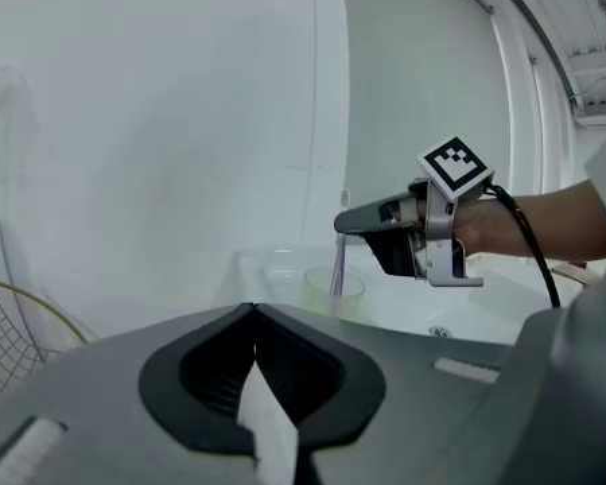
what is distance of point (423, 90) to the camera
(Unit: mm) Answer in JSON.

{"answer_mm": 682}

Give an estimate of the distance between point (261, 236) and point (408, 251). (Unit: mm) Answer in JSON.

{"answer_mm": 320}

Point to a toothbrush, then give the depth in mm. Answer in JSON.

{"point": [338, 268], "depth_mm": 285}

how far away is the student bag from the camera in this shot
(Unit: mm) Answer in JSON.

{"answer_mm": null}

